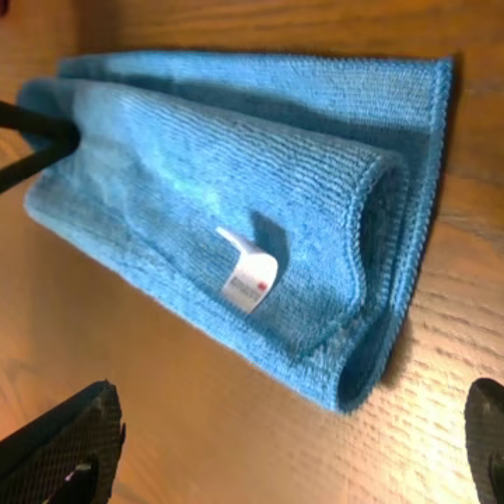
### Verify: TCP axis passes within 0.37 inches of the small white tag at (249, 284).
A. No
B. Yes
A

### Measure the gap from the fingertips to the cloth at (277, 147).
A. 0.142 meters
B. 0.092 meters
B

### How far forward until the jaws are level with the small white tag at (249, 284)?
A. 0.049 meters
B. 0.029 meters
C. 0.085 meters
C

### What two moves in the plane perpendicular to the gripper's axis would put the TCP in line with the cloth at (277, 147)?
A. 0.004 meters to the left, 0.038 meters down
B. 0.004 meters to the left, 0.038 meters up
B

